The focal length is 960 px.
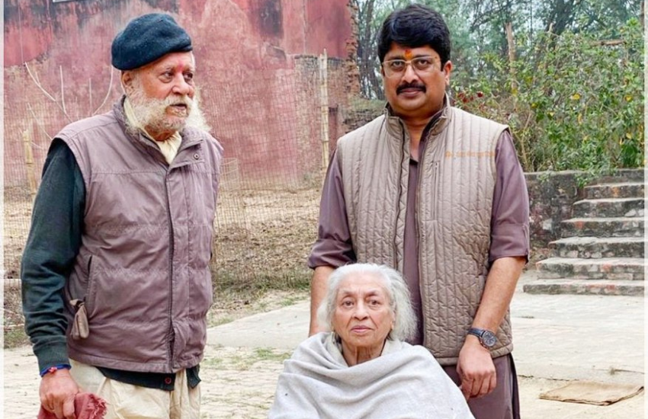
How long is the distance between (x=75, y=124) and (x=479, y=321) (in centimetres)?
137

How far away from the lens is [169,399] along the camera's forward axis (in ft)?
9.82

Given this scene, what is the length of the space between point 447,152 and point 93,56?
720 inches

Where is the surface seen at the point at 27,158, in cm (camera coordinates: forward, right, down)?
(1116, -345, -60)

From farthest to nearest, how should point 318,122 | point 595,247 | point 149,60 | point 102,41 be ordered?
point 102,41, point 318,122, point 595,247, point 149,60

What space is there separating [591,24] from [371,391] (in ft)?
62.9

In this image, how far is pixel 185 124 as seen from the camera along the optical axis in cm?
309

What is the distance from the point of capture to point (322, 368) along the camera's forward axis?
119 inches

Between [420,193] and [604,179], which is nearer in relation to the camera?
[420,193]

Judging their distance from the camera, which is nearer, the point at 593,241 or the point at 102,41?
the point at 593,241

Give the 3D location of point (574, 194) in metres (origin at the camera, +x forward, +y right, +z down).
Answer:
(11.16, 2.92, -0.17)

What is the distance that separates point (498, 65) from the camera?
12.6 m

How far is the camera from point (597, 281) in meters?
9.60

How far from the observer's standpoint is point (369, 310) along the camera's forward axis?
3.03 metres

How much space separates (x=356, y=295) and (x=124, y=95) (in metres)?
0.98

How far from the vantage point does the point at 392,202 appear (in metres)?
3.02

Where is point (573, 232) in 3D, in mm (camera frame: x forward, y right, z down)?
(10664, 2777, 259)

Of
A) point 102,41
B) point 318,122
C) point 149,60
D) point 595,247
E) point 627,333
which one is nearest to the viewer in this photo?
point 149,60

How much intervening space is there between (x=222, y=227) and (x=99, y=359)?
7662mm

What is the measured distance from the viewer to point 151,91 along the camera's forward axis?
9.70ft

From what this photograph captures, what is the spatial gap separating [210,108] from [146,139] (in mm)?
9469

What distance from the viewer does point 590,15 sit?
19.7 meters
